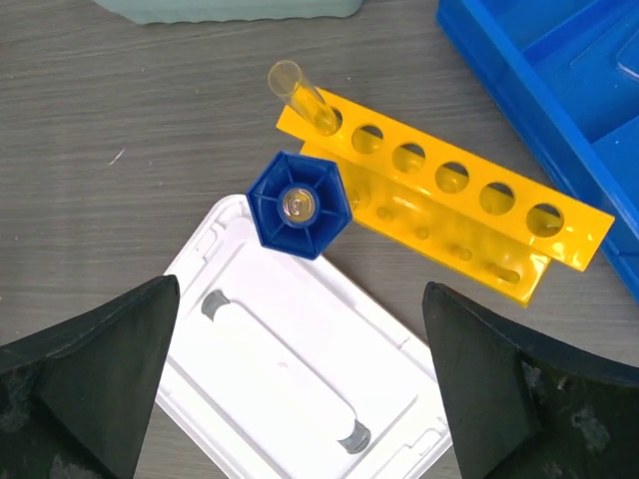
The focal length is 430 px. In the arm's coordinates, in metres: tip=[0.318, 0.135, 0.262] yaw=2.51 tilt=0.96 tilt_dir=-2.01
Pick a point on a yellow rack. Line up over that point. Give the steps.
Yellow rack: pixel (454, 199)
Going straight down, the gripper lands at: (377, 274)
Offset right in the picture ≈ 0.062 m
Offset up in the picture ≈ 0.053 m
Picture right, in the arm's axes = (cos(yaw), sin(yaw)) = (cos(2.51), sin(2.51)) = (-0.807, 0.590)
Picture up, in the arm's axes = (-sin(yaw), cos(yaw)) = (-0.590, -0.807)
Move = offset right × picture right + offset up × picture up = 0.062 × (-0.807, 0.590) + 0.053 × (-0.590, -0.807) = (-0.081, -0.006) m
Target = tip + move = (0.318, 0.135) + (-0.081, -0.006) = (0.237, 0.129) m
Length of the move = √((-0.081)² + (-0.006)²) = 0.081 m
Lined up before the move (within 0.02 m)? 0.081 ≥ 0.02, so no
